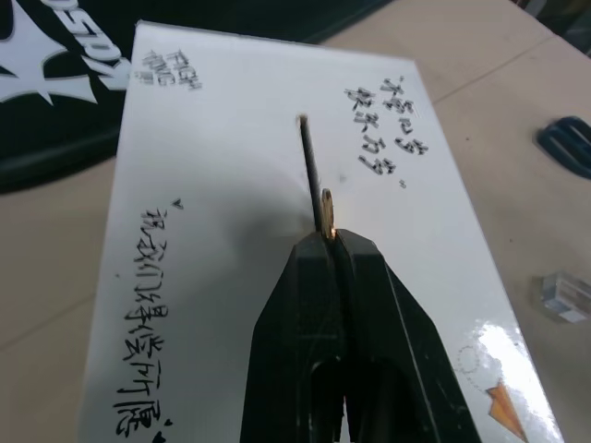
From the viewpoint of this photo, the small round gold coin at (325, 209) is 11 centimetres away.
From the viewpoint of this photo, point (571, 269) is 32 centimetres away.
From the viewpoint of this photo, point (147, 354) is 9 centimetres away.
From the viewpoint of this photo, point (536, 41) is 51 centimetres away.
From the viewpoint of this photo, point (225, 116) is 13 centimetres away.
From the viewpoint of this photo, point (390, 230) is 12 centimetres away.
